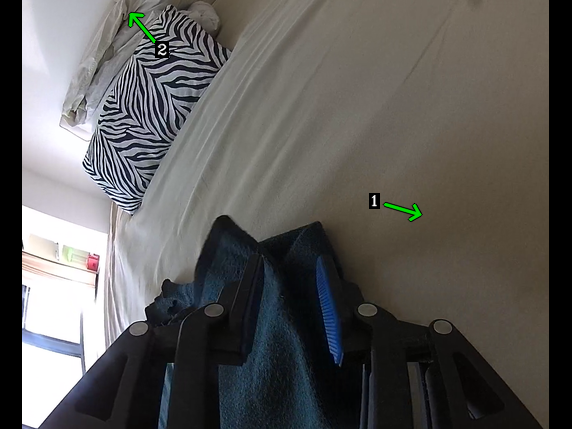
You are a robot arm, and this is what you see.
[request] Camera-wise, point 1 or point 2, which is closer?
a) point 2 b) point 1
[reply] b)
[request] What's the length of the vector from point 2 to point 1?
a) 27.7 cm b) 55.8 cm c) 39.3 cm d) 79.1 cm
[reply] d)
